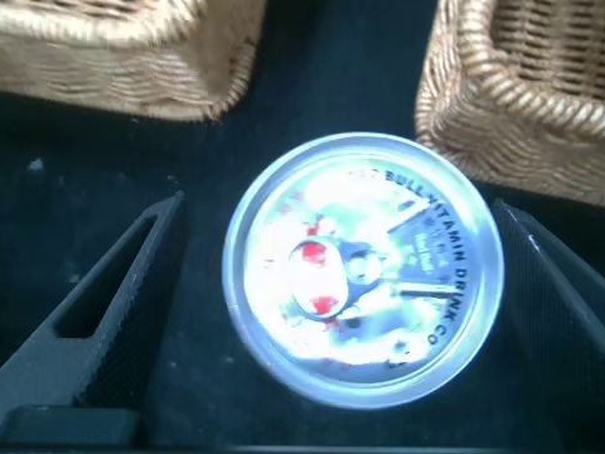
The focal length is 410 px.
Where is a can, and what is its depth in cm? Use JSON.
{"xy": [363, 265], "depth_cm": 8.9}
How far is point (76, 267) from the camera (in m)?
0.180
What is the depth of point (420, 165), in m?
0.090
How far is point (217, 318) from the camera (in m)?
0.174
